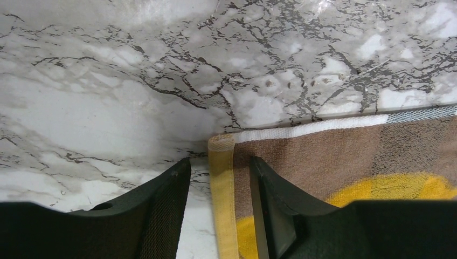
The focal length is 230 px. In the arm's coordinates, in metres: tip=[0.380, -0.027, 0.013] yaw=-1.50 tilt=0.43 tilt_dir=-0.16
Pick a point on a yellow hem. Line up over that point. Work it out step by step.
Yellow hem: pixel (222, 178)
Where the gripper would land: (219, 161)
Offset right in the picture ≈ 0.001 m
Offset up in the picture ≈ -0.013 m
Picture right, in the arm's axes = (cos(yaw), sin(yaw)) = (cos(-1.50), sin(-1.50)) = (0.071, -0.997)
Picture up, in the arm's axes = (-sin(yaw), cos(yaw)) = (0.997, 0.071)
Move = offset right × picture right + offset up × picture up = 0.001 × (0.071, -0.997) + (-0.013) × (0.997, 0.071) = (-0.013, -0.002) m
New position = tip + move = (0.380, -0.027) + (-0.013, -0.002) = (0.367, -0.029) m
Length of the move = √((-0.013)² + (-0.002)²) = 0.013 m
Lined up before moving (within 0.02 m)? 0.013 < 0.02, so yes
